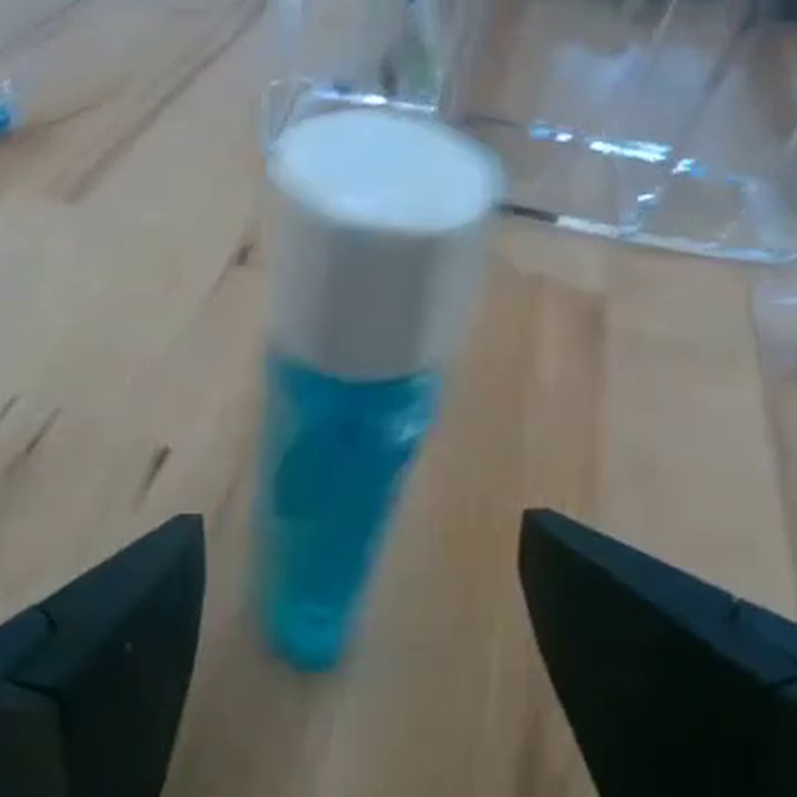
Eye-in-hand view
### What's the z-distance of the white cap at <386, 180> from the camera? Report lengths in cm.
I'd say 7.1 centimeters.

